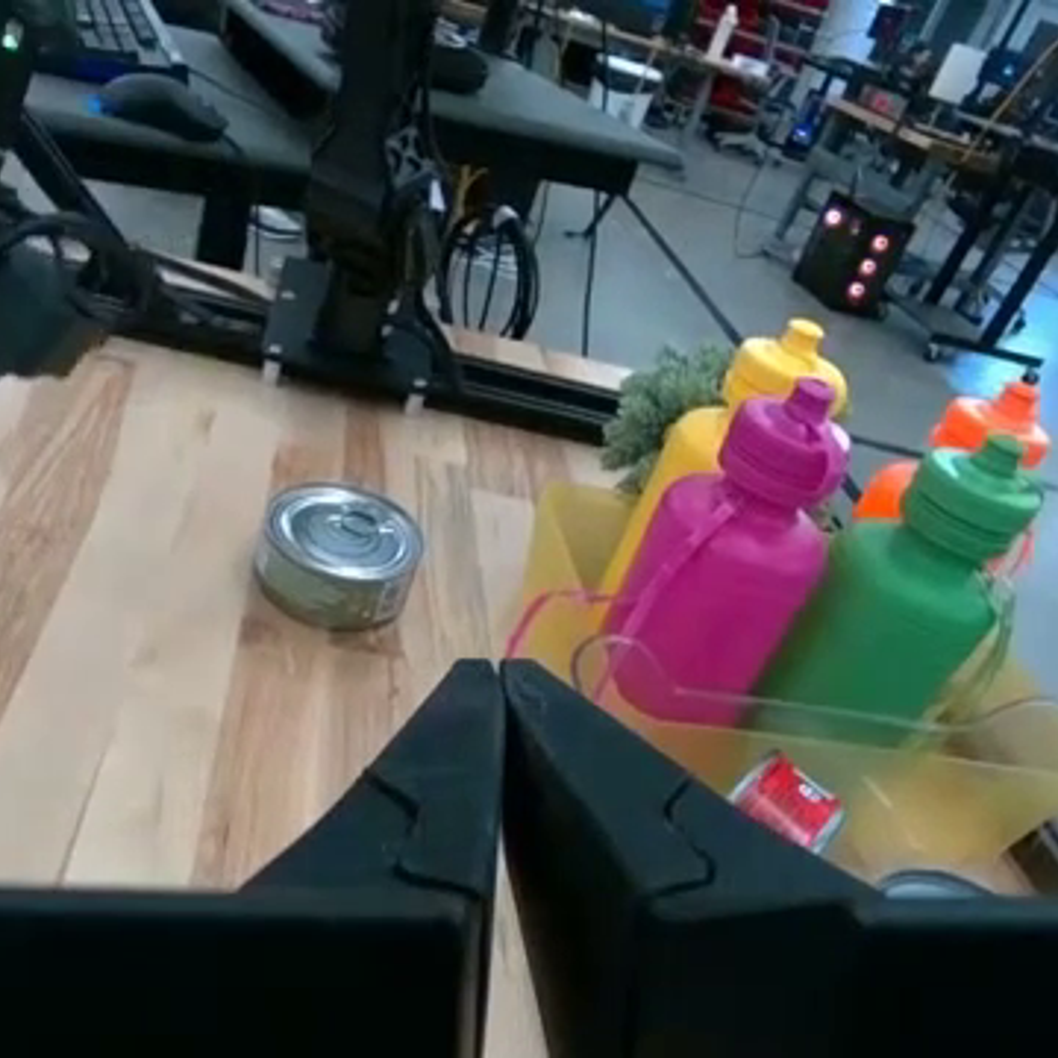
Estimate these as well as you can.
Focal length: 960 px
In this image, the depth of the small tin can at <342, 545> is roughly 49.1 cm.
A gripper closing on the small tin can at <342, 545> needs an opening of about 7.7 cm.
